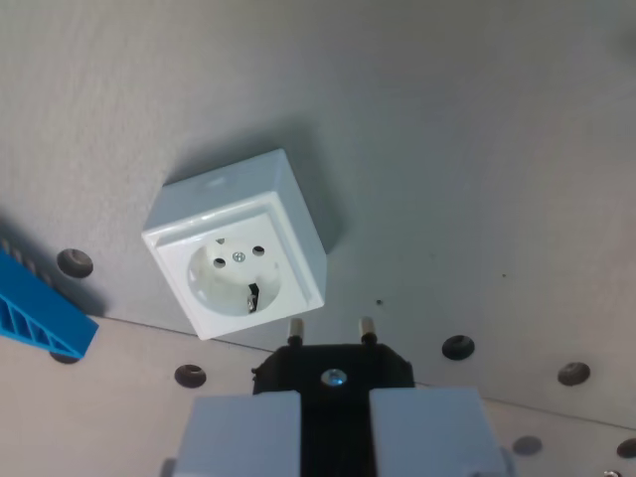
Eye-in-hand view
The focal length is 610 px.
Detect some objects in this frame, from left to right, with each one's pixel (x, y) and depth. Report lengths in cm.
1. blue plastic part: [33, 313], 28.9 cm
2. white power socket: [238, 245], 26.7 cm

